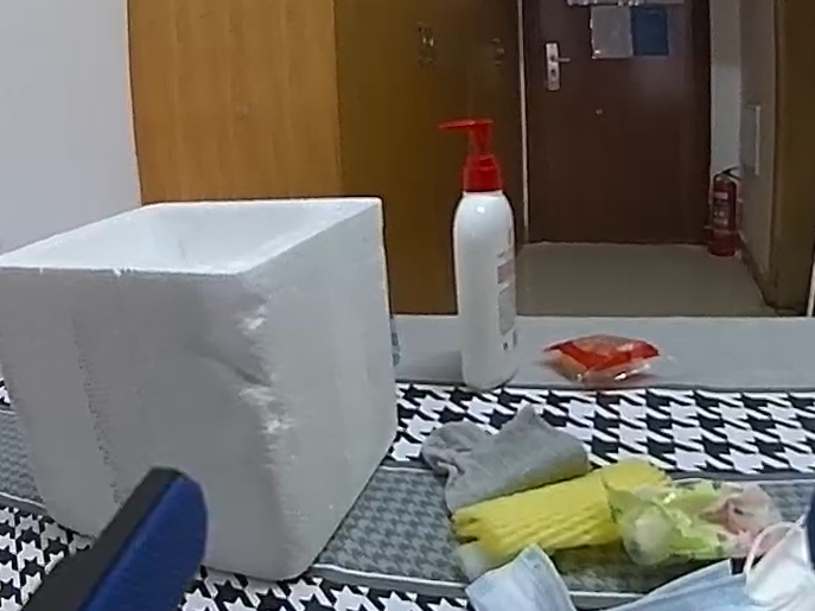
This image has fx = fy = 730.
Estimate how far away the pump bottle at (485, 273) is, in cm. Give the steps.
True size ≈ 20.1 cm
Endpoints: (474, 118), (494, 387)
Size in pixels = √((494 - 474)² + (387 - 118)²) = 270 px
Distance from the camera = focal length · true size / size in pixels = 730 · 20.1 / 270 = 54.3 cm
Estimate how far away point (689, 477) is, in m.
0.412
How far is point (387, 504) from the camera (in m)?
0.398
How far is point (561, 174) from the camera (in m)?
4.073
